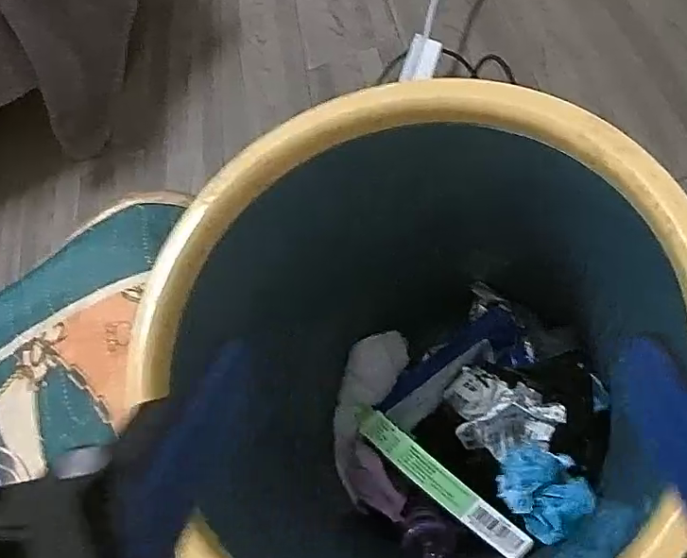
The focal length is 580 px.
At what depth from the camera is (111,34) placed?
0.739 metres

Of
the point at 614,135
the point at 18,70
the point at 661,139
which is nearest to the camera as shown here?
the point at 614,135

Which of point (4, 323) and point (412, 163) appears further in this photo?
point (4, 323)

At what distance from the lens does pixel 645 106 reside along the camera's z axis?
0.488 metres

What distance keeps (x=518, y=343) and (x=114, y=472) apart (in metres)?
0.339

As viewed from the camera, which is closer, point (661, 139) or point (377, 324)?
point (377, 324)

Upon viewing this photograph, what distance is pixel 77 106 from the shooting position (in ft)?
2.341

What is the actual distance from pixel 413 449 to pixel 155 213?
0.210m

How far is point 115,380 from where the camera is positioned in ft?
0.980

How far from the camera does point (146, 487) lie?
0.078m

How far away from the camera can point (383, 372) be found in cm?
41.6

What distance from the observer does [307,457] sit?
1.176 ft

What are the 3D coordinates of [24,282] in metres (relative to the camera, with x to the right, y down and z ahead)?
(-0.213, 0.009, 0.345)

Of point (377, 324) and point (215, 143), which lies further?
point (215, 143)

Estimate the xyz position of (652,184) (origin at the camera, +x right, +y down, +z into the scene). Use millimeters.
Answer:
(122, -35, 205)

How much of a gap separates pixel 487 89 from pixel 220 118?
49.9 centimetres

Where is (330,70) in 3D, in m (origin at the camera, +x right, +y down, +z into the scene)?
(-0.020, -0.241, 0.647)

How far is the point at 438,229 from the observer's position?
335 mm

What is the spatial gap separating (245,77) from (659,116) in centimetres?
48.8

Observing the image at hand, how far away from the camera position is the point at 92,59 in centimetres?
71.6

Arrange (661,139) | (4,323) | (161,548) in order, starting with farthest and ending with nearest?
(661,139), (4,323), (161,548)

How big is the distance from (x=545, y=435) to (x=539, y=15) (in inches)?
18.15

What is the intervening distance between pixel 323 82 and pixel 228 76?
0.146 metres
